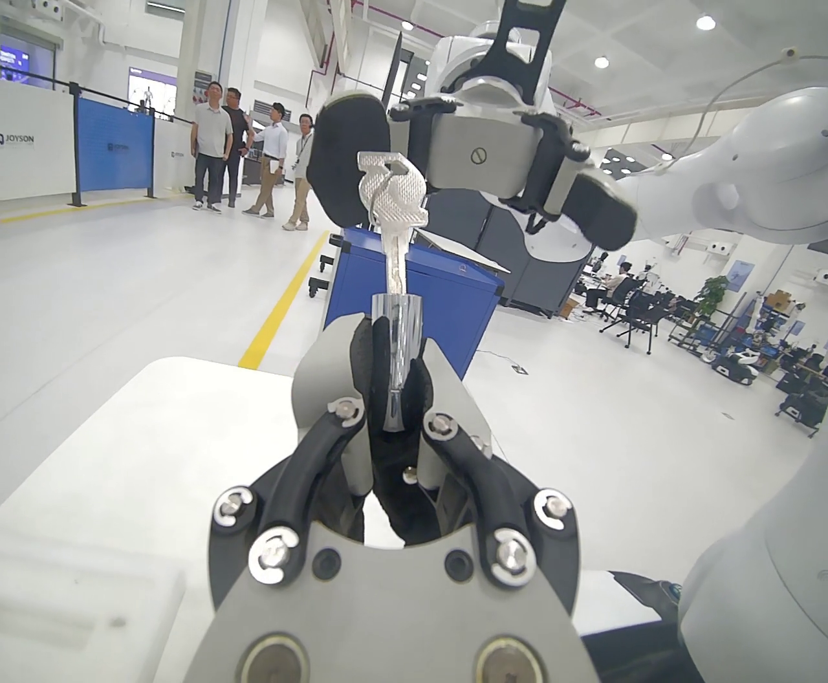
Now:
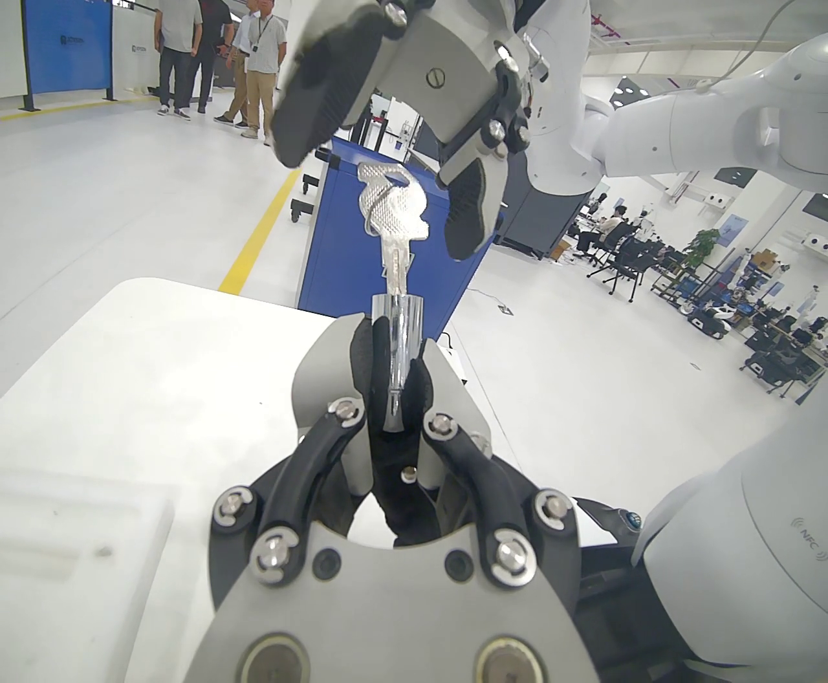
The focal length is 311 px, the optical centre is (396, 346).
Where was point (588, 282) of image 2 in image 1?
[602, 337]
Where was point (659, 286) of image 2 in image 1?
[676, 336]
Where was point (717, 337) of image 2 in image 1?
[745, 383]
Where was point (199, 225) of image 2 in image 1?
[225, 304]
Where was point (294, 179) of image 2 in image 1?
[312, 259]
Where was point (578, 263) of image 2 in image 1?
[589, 319]
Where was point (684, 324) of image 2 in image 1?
[709, 372]
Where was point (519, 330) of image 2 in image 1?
[534, 388]
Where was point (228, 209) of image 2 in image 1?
[251, 289]
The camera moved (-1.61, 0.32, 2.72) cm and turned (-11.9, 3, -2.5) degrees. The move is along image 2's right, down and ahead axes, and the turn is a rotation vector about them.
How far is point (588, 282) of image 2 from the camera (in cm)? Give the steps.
In image 1: (602, 337)
Lens distortion: small
Corrected for the turn = (602, 337) rotated by (11.9, -3, 2.5) degrees = (586, 281)
Disparity in x = 586 - 588 = -2 px, too small to triangulate
Estimated depth ~ 438.3 cm
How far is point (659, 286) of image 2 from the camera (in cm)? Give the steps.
In image 1: (676, 336)
Lens distortion: too large to triangulate
Estimated depth ~ 545.8 cm
